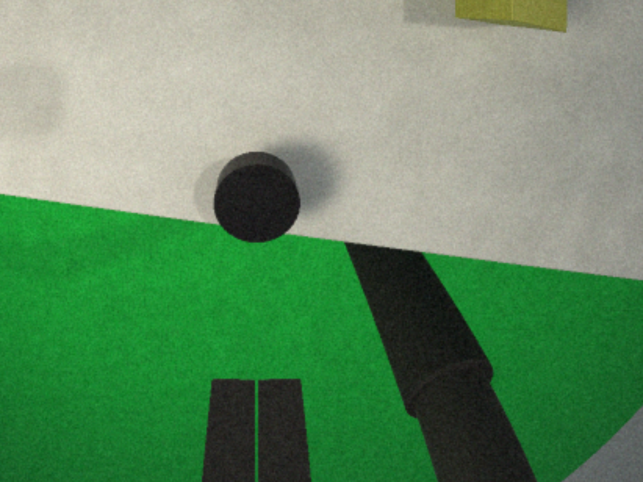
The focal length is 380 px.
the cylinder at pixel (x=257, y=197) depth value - 19.3 centimetres
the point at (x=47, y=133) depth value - 17.1 centimetres
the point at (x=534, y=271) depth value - 138.8 centimetres
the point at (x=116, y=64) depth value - 16.2 centimetres
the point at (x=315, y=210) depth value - 22.7 centimetres
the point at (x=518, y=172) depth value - 23.8 centimetres
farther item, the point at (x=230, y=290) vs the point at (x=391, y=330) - The point at (x=230, y=290)
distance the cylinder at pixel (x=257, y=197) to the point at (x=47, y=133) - 12.9 centimetres
